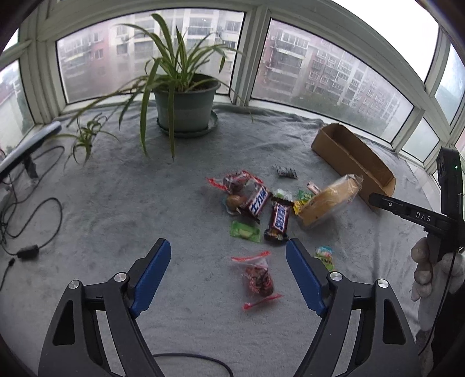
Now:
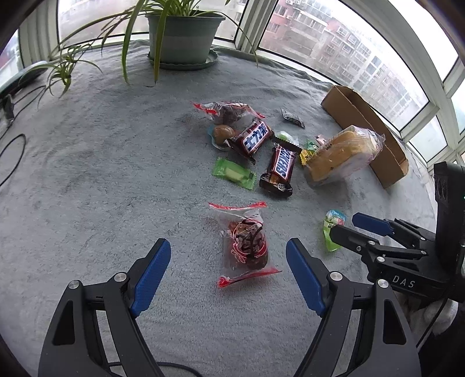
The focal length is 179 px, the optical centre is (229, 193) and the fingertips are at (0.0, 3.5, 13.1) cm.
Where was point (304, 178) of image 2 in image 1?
[298, 225]
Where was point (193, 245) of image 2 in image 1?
[224, 285]
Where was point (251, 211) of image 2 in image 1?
[260, 260]
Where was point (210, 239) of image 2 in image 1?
[234, 280]
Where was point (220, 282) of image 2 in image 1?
[244, 306]
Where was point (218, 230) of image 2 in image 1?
[239, 273]
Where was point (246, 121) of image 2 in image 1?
[250, 187]
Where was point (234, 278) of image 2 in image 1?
[253, 303]
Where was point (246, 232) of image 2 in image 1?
[258, 275]
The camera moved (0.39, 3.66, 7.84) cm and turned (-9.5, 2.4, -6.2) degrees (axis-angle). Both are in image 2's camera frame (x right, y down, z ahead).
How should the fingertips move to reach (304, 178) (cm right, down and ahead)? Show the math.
In image 1: (298, 225)
Lens distortion: too large to triangulate
Depth by eye ~ 21.6 cm
Right of the camera ~ 9.7 cm
Down from the camera ~ -1.8 cm
Offset = (right, down, depth) - fingertips = (9.7, -1.8, 21.6) - (0.0, 3.5, 13.1) = (9.7, -5.3, 8.5) cm
Between the fingers? no
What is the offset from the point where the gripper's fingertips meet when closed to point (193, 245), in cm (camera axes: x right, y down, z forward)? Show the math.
In image 1: (224, 285)
Lens distortion: small
Corrected for the turn = (224, 285) rotated by (9.5, -2.4, 6.2) degrees = (209, 249)
Parallax in x = 209 - 193 = 16 px
Pixels from centre = 209 - 229 = -20 px
Depth = (focal length * move right - pixels from centre * move ahead) / parallax = (179 * 0.39 - (-20) * 7.84) / 16 = (69.81 - (-156.8)) / 16 = 226.61 / 16 = 14.2 cm
Right of the camera ~ -2.9 cm
Down from the camera ~ 4.4 cm
Offset = (right, down, depth) - fingertips = (-2.9, 4.4, 14.2) - (0.0, 3.5, 13.1) = (-2.9, 0.9, 1.1) cm
Between the fingers? maybe
